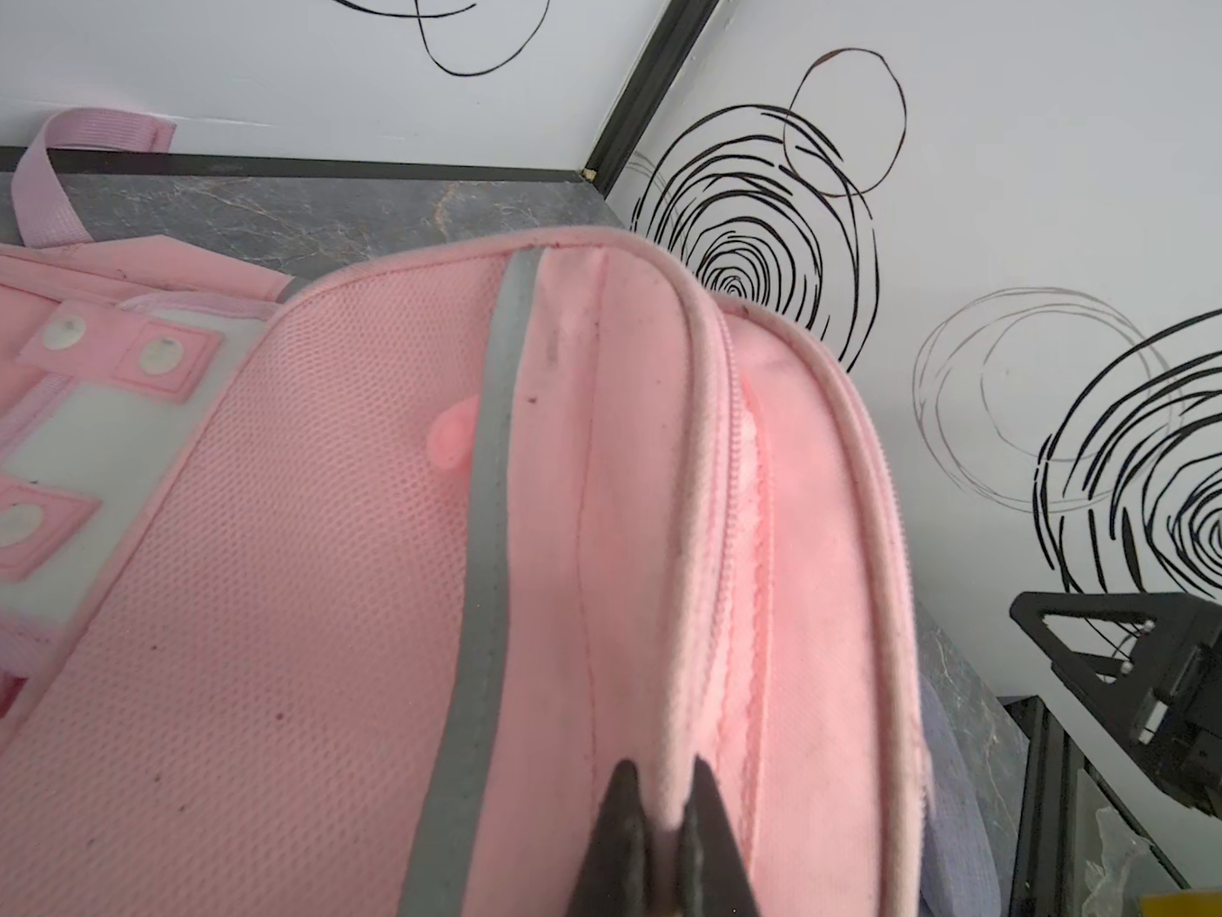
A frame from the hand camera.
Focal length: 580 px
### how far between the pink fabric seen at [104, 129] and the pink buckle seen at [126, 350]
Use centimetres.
22.3 cm

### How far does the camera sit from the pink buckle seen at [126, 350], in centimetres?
23.1 cm

